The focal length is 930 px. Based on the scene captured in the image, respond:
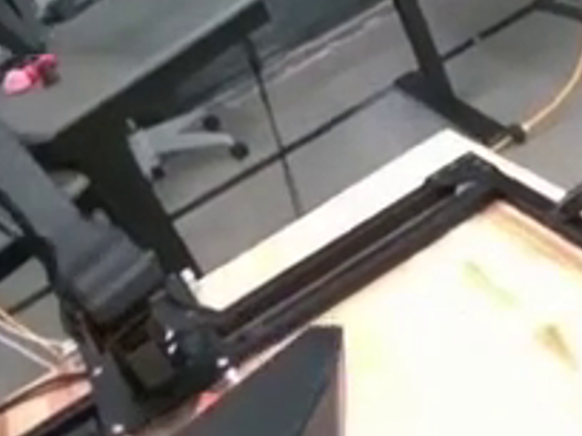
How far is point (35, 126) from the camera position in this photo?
51.13 inches

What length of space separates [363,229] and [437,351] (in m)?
0.210

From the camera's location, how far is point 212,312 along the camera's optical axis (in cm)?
90.8

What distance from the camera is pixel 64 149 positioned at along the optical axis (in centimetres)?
125.7

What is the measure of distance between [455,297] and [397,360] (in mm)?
81

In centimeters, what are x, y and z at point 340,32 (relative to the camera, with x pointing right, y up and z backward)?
(23.2, 81.3, -405.7)

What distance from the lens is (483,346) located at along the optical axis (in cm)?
73.8

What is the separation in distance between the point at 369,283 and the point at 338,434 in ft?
2.594

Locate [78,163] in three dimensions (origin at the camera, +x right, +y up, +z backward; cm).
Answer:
(-27.7, 7.2, -127.2)

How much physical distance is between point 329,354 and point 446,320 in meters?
0.706

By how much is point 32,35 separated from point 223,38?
0.843 metres

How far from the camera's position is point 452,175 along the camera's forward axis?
0.949 m

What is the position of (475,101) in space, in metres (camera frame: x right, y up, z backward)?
(0.622, 0.390, -3.043)

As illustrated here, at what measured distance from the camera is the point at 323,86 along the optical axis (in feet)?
12.126

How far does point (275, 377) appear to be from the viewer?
90mm

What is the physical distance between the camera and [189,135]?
3.552 meters

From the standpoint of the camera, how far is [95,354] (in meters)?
0.903
